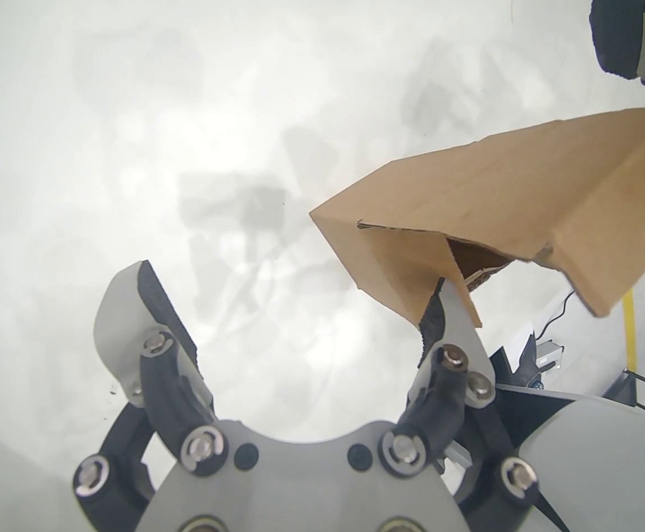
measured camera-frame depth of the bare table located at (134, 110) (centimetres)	14.7
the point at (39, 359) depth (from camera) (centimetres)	15.9
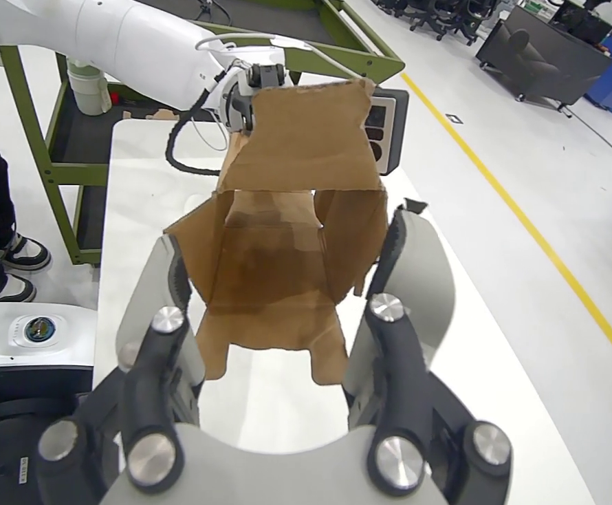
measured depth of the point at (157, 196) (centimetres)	51.5
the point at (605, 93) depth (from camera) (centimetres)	395.1
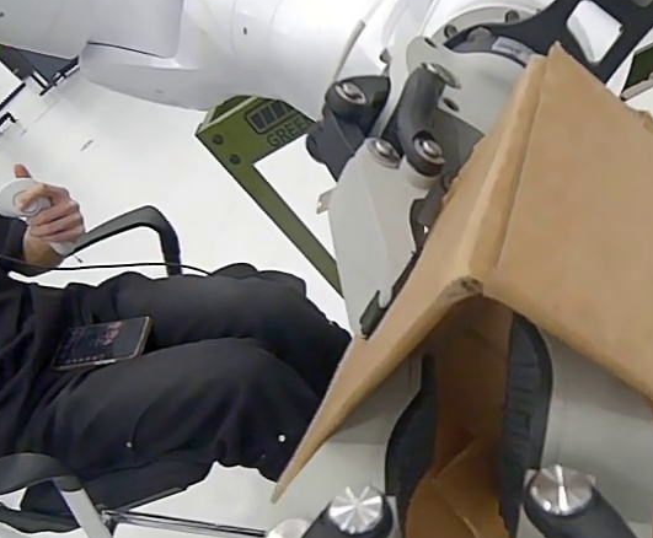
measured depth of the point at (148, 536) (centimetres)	151.9
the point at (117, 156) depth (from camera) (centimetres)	362.4
